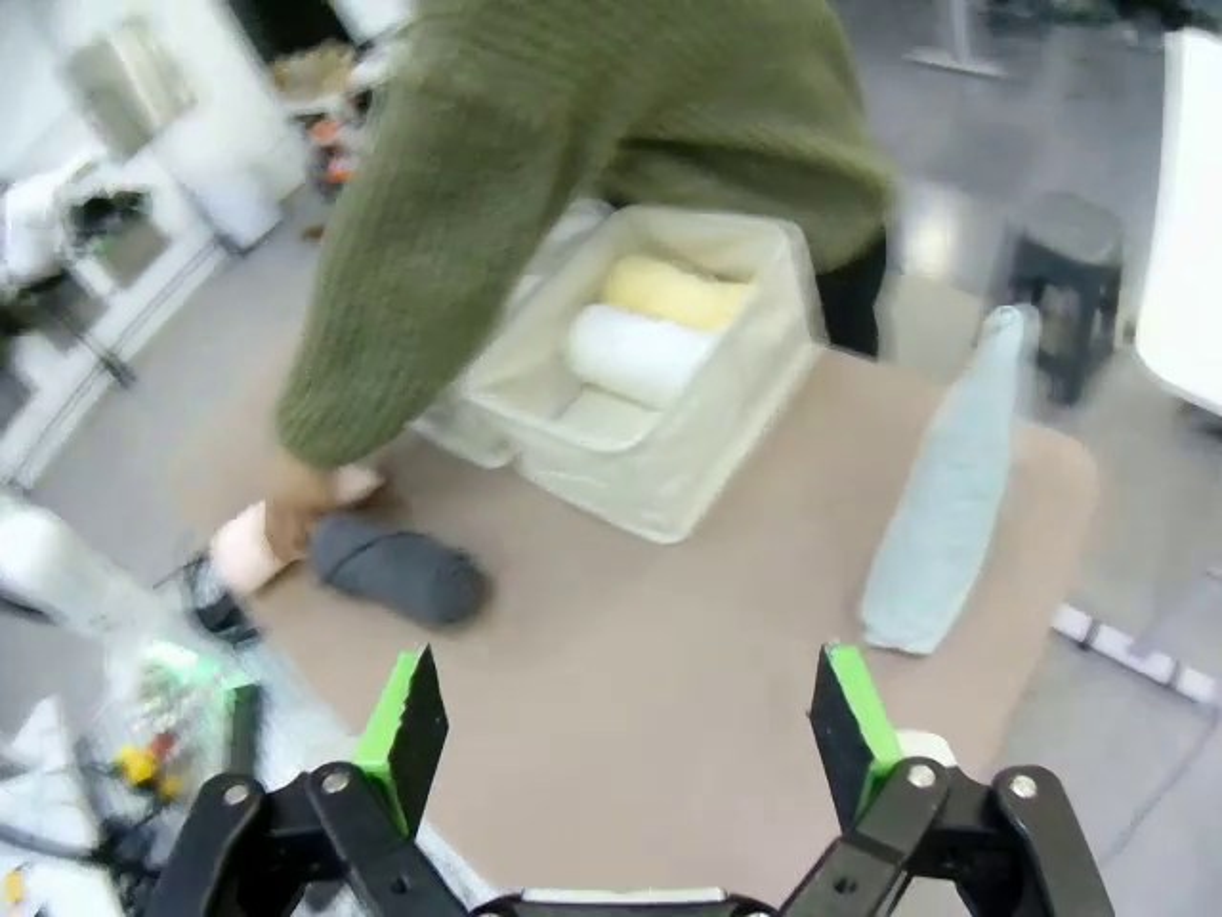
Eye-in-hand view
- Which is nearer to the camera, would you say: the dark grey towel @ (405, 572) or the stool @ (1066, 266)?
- the dark grey towel
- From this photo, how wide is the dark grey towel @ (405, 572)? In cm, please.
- about 7.3 centimeters
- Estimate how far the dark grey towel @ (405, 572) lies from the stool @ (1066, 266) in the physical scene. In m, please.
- about 1.478 meters
